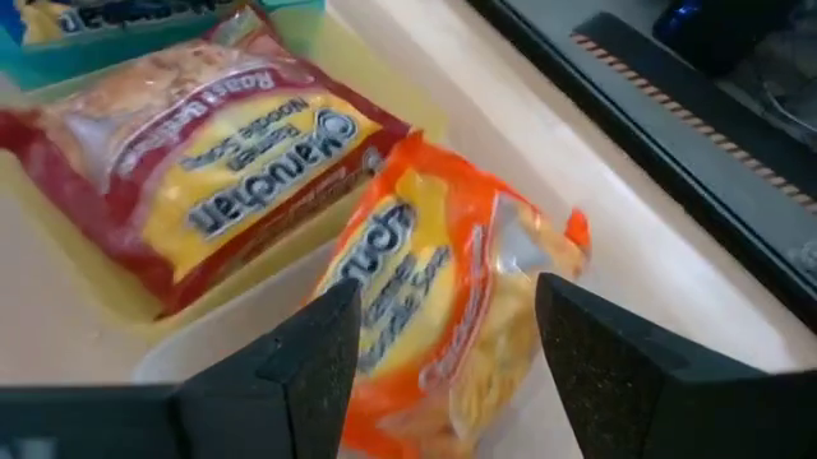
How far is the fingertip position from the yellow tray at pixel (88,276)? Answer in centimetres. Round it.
20 centimetres

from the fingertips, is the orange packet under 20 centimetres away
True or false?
true

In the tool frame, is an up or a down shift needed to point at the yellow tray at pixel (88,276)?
down

